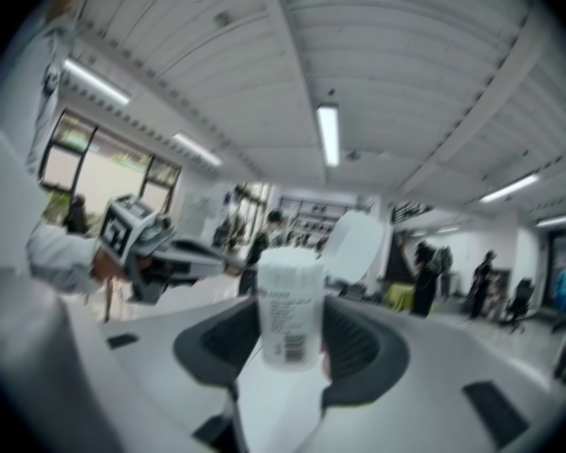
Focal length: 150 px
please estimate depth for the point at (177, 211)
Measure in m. 3.71m
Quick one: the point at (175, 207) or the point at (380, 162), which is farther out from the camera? the point at (175, 207)
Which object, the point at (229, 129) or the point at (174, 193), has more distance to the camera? the point at (174, 193)
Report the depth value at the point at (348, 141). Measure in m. 2.09m
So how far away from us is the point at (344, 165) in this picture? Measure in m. 2.85m
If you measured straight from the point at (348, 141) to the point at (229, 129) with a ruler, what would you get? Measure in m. 2.14m
